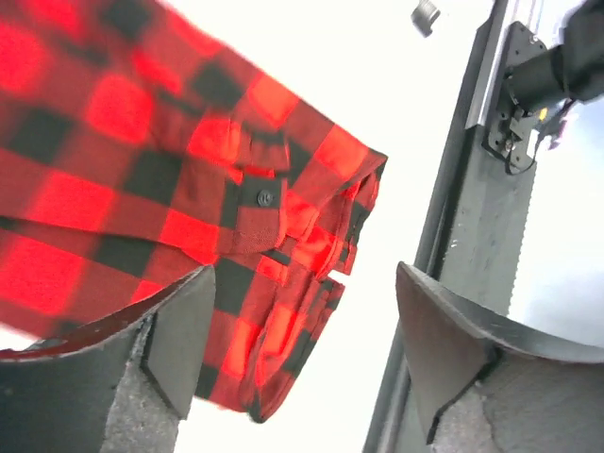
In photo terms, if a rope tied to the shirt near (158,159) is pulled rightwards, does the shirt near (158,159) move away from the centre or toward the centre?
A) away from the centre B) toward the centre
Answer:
B
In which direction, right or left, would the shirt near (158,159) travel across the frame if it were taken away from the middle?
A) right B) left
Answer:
B
